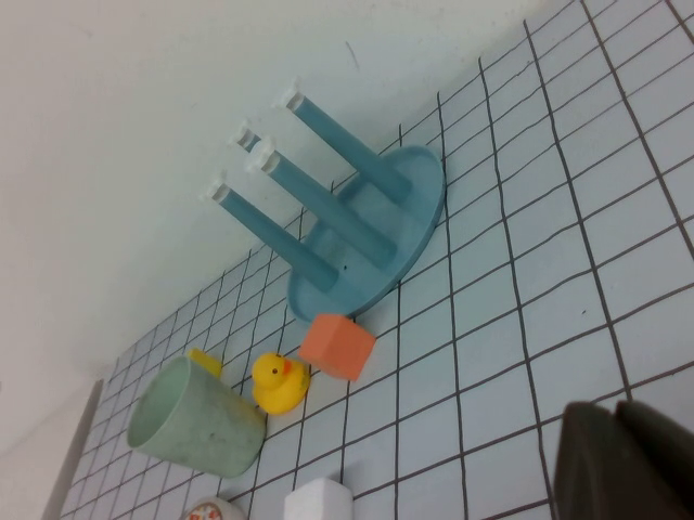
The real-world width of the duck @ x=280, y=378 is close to 4 cm.
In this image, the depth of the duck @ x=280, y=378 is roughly 44 cm.
